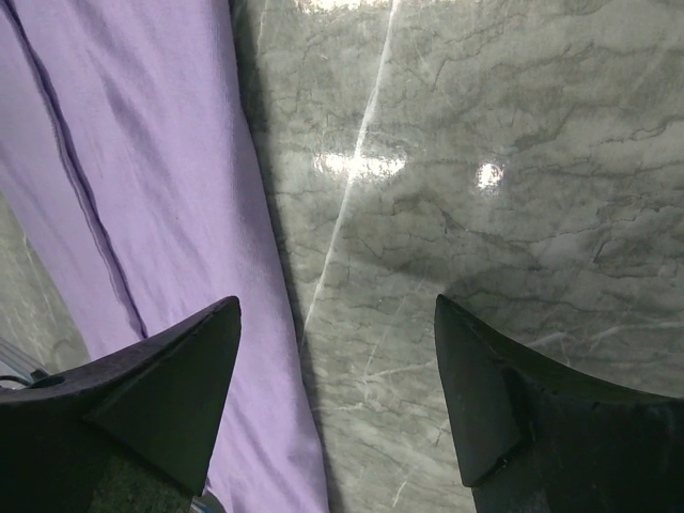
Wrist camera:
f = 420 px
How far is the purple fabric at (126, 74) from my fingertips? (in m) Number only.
0.129
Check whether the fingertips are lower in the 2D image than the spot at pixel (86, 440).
no
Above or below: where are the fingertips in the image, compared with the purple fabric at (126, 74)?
below
